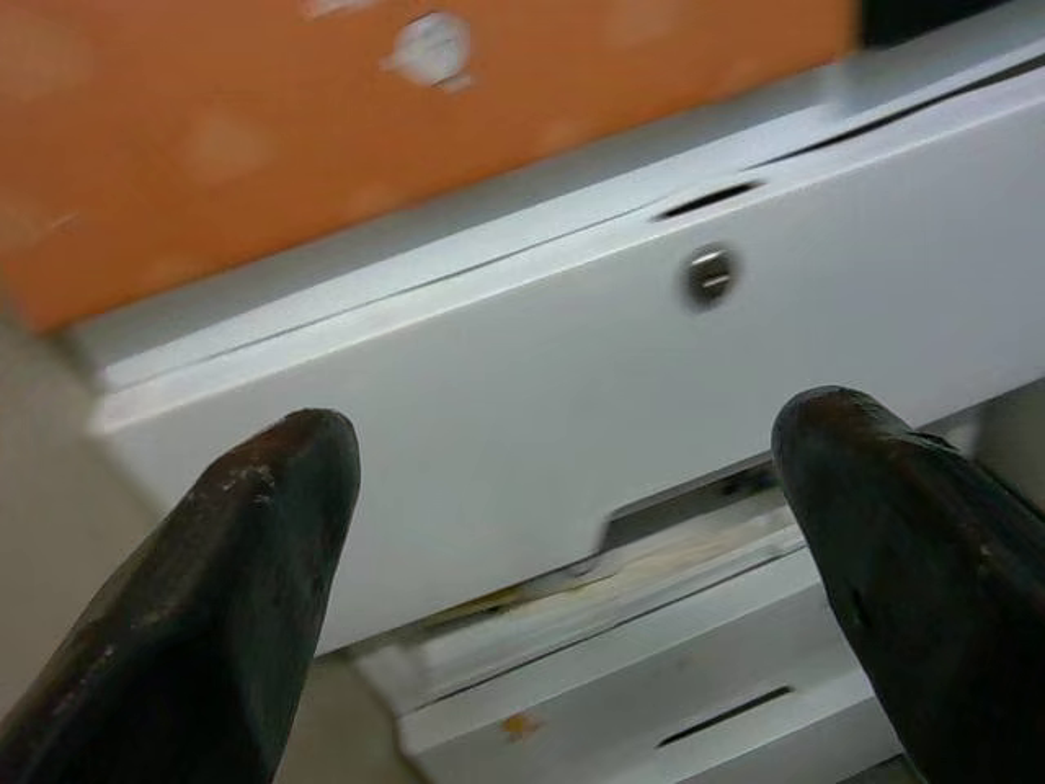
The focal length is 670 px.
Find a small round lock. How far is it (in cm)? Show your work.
Pixel: (709, 273)
Edge pixels: (688, 293), (733, 259)
Span in the image = sqrt((733 - 688)^2 + (293 - 259)^2) = 56 px
Physical span ≈ 1.9 cm
Depth = focal length * physical span / span in the image = 670 * 1.9 / 56 = 22.7 cm
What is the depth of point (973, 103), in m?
0.23
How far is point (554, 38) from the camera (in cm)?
18.7
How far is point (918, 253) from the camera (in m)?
0.25
